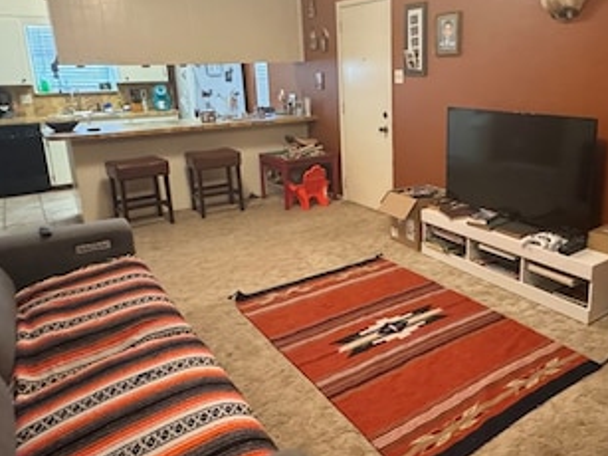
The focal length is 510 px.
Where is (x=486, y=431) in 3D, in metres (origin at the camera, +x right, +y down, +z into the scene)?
(0.73, 0.80, 1.96)

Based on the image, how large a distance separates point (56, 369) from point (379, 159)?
3.51 metres

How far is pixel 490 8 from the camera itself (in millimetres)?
3220

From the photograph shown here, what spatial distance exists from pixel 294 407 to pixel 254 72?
5.50 m

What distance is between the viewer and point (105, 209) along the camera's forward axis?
526 centimetres

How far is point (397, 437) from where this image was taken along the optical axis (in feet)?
6.59

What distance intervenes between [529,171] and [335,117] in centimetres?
276

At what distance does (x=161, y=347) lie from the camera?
6.01 feet

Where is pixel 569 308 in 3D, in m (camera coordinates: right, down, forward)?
(1.50, 0.45, 2.66)

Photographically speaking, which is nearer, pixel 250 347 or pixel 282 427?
pixel 282 427

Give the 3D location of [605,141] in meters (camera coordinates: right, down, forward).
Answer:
(1.75, -0.50, 2.65)

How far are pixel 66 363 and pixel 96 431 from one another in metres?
0.44

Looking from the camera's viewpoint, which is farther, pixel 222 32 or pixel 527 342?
pixel 222 32

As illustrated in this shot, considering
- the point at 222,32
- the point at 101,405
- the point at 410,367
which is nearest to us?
the point at 101,405

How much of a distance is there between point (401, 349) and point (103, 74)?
20.2 ft

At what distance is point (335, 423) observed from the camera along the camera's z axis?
2141 millimetres

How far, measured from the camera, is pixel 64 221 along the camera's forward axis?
5609mm

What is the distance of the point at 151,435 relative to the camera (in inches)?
56.8

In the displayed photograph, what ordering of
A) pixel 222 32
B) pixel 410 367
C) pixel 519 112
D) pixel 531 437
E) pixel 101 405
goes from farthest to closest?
pixel 222 32 > pixel 519 112 > pixel 410 367 > pixel 531 437 > pixel 101 405

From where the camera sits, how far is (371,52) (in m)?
4.55

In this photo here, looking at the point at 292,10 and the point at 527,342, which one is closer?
the point at 527,342

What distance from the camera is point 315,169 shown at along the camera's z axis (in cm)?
530

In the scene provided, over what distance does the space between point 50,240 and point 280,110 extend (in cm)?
406
